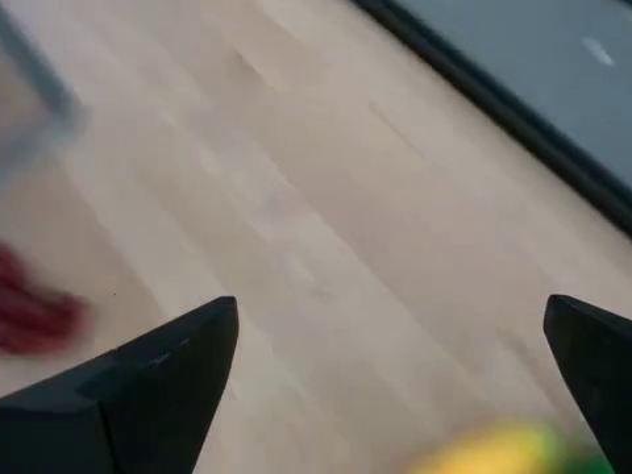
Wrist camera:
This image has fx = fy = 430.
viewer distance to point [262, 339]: 32 cm
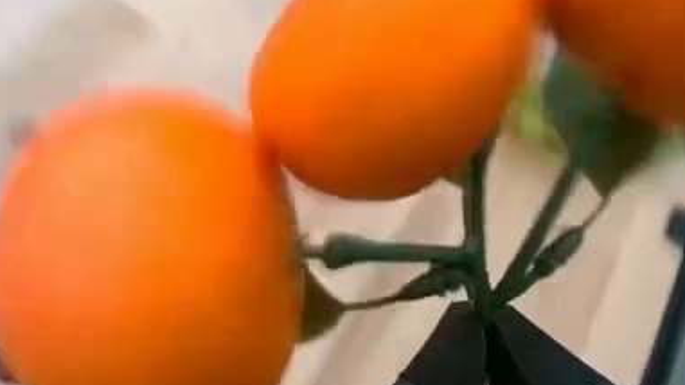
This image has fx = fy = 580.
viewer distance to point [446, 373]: 7 cm
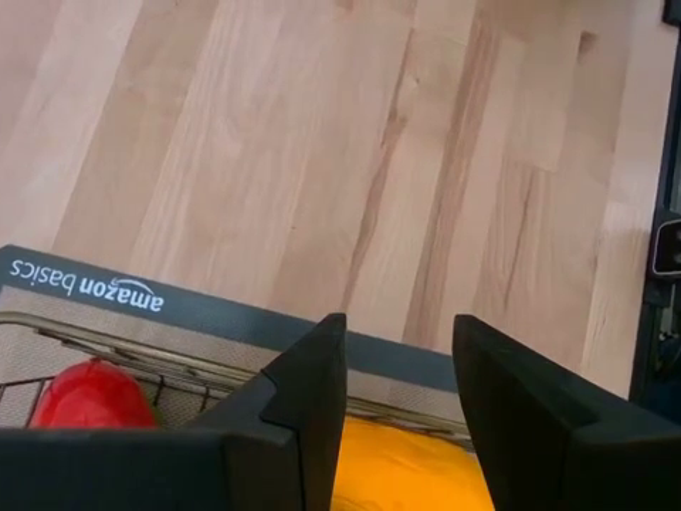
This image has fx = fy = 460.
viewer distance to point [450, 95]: 35 cm
